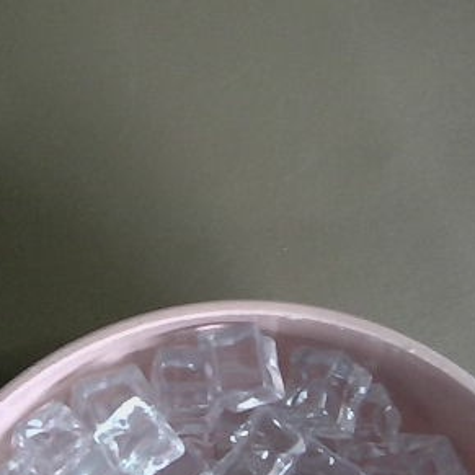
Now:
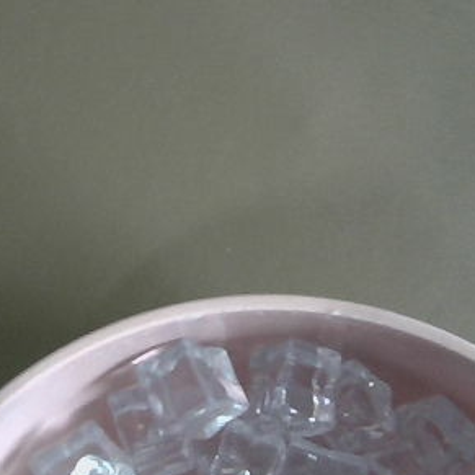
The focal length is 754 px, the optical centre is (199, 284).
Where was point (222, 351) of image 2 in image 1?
[272, 342]
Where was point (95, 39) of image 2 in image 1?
[228, 20]
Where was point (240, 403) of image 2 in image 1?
[280, 393]
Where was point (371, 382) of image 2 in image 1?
[389, 406]
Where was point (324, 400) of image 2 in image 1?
[348, 411]
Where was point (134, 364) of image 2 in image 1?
[197, 331]
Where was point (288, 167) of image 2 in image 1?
[360, 193]
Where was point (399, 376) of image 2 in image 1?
[413, 407]
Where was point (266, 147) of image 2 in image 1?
[347, 169]
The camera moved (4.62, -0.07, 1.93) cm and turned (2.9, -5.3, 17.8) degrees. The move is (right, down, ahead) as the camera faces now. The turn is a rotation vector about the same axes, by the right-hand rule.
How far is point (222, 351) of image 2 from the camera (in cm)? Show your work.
In image 1: (272, 342)
Lens distortion: small
Corrected for the turn = (272, 342) rotated by (-2.9, 5.3, -17.8) degrees = (363, 345)
Parallax in x = 363 - 222 = 141 px
Pixels from centre = 363 - 199 = 164 px
Depth = (focal length · move right - pixels from centre · move ahead) / parallax = (754 · 4.62 - 164 · 1.93) / 141 = (3483.48 - 316.52) / 141 = 3166.96 / 141 = 22.5 cm
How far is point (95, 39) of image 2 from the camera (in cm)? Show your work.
In image 1: (228, 20)
Lens distortion: small
Corrected for the turn = (228, 20) rotated by (-2.9, 5.3, -17.8) degrees = (221, 54)
Parallax in x = 221 - 95 = 126 px
Pixels from centre = 221 - 199 = 22 px
Depth = (focal length · move right - pixels from centre · move ahead) / parallax = (754 · 4.62 - 22 · 1.93) / 126 = (3483.48 - 42.46) / 126 = 3441.02 / 126 = 27.3 cm
